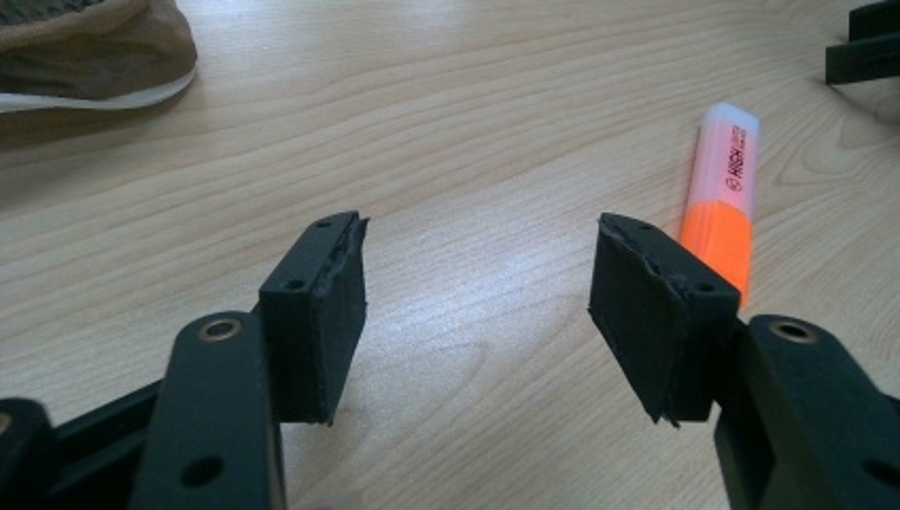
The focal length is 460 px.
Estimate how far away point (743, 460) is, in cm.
6.8
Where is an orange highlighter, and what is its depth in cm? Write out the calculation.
Pixel: (716, 228)
Endpoints: (689, 200), (752, 204)
Apparent size = √((752 − 689)² + (204 − 200)²) = 63 px
Real size ≈ 2.4 cm
Distance from the camera = focal length × real size ÷ apparent size = 460 × 2.4 ÷ 63 = 17.5 cm
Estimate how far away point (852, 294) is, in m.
0.19
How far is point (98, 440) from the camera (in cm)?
6.5
